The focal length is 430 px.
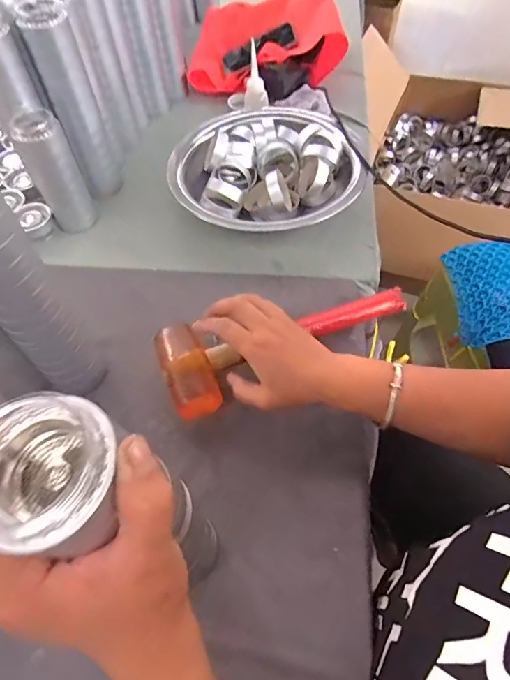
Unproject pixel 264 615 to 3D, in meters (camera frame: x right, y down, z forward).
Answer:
(0.008, 0.252, 0.390)

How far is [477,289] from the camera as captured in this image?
0.820 meters

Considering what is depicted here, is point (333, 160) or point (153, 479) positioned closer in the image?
point (153, 479)

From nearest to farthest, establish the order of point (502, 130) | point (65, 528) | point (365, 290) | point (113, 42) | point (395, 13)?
1. point (65, 528)
2. point (365, 290)
3. point (113, 42)
4. point (502, 130)
5. point (395, 13)

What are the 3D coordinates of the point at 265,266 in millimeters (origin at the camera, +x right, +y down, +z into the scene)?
(16, -110, 634)

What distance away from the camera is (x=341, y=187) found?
688mm

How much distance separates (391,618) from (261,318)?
0.935 feet

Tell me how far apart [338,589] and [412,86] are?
1.463m

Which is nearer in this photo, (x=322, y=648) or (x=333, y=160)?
(x=322, y=648)

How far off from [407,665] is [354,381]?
0.755 ft

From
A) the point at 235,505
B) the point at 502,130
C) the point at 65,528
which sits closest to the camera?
the point at 65,528

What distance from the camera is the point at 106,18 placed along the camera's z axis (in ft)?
2.140

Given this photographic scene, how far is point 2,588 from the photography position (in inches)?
7.11

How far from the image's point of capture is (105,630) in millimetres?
200

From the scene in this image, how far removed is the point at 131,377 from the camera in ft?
1.763

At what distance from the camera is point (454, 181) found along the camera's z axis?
4.544 ft

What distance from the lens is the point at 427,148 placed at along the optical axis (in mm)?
1424

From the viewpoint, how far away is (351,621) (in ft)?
1.265

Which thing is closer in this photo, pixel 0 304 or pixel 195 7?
pixel 0 304

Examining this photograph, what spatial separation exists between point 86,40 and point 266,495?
0.665m

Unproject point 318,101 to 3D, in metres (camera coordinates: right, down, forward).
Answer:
(0.120, -0.448, 0.801)

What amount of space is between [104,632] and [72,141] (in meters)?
0.645

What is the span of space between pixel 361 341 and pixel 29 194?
575 mm
